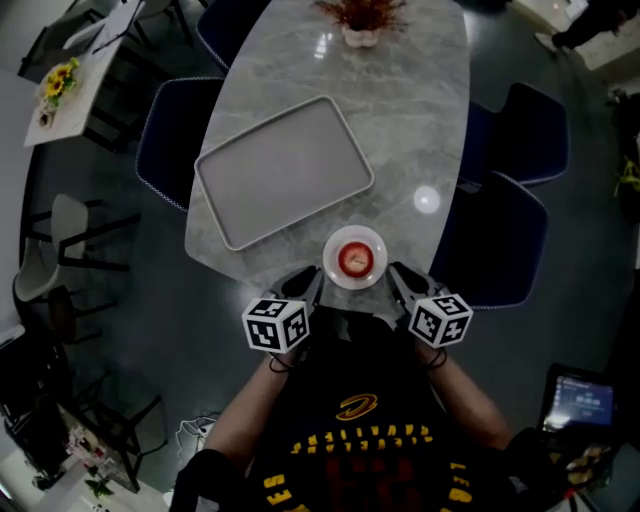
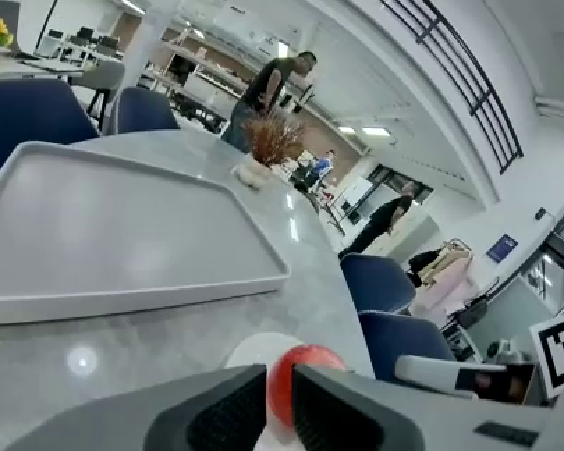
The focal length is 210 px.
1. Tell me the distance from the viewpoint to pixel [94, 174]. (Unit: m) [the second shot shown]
0.25 m
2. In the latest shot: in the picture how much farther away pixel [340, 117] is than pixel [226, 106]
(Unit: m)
3.07 m
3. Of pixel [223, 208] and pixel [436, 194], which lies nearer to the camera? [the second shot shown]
Pixel [223, 208]
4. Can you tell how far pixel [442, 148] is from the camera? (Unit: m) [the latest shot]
2.96 m
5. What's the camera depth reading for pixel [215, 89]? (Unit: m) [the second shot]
2.30 m
